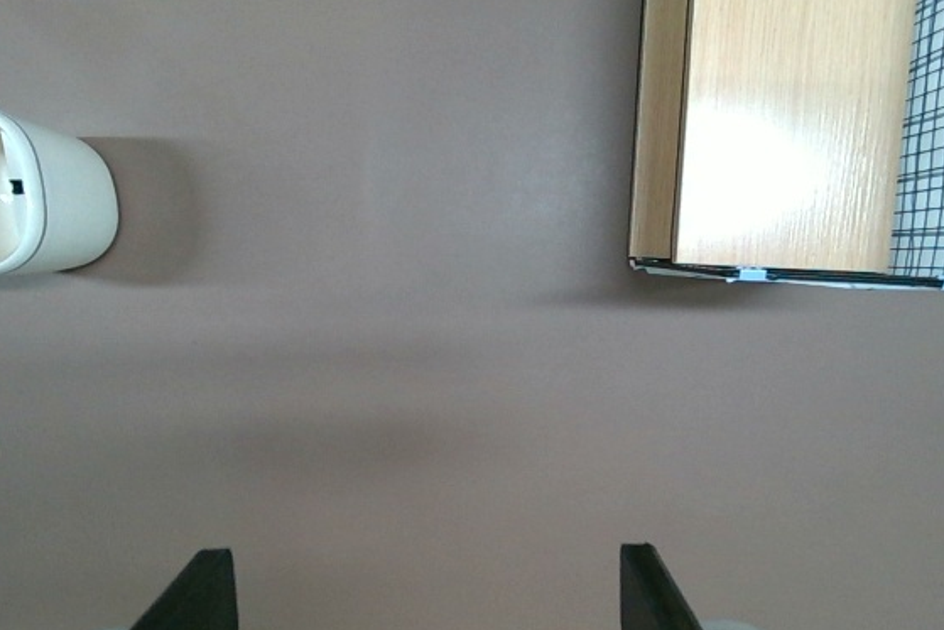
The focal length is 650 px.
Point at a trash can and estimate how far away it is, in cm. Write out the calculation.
Pixel: (22, 201)
Edge pixels: (22, 120), (22, 272)
Apparent size = 272 - 120 = 152 px
Actual size ≈ 11.9 cm
Distance = focal length × actual size / apparent size = 650 × 11.9 / 152 = 50.9 cm
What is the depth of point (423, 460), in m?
0.647
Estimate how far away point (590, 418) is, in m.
0.641
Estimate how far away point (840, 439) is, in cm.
63.9
